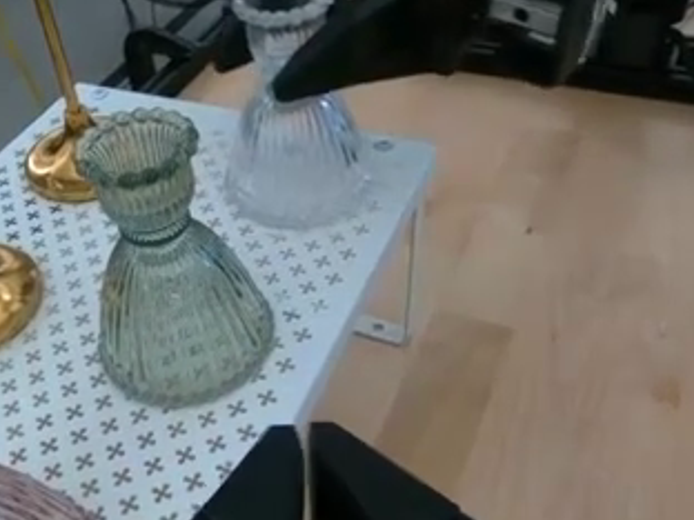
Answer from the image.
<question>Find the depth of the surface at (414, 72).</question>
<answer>31.2cm</answer>
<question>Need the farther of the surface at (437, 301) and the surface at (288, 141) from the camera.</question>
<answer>the surface at (437, 301)</answer>
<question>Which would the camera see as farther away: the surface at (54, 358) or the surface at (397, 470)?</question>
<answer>the surface at (54, 358)</answer>
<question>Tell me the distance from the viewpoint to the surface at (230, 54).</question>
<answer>29.6cm</answer>
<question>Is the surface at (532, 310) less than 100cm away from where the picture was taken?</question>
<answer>yes</answer>
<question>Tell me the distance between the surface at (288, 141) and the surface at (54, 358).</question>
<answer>13.2cm</answer>
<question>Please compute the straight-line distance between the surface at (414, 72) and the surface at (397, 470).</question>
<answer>24.8cm</answer>
